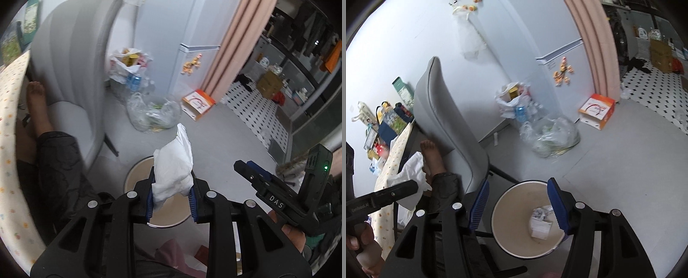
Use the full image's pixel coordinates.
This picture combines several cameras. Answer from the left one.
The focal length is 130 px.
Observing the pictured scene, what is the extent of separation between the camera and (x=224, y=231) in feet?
0.156

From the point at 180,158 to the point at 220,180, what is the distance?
3.067ft

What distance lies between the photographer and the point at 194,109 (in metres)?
1.057

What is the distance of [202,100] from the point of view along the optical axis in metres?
1.116

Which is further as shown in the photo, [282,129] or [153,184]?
[282,129]

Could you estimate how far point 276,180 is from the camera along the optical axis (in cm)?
17.6

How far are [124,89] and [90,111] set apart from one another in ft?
1.999

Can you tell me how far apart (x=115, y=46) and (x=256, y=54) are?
2.236m

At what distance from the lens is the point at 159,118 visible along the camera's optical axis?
826 millimetres

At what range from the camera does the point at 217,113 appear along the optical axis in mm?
1241

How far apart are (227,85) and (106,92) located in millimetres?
1099

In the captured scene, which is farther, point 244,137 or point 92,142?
point 244,137

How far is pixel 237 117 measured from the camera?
1310 mm

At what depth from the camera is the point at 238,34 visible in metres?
0.653

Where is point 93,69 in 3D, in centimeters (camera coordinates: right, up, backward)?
(-17.2, 15.1, -22.8)

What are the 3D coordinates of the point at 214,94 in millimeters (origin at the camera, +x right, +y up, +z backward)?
(413, 407, -1160)

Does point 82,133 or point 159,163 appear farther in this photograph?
point 82,133
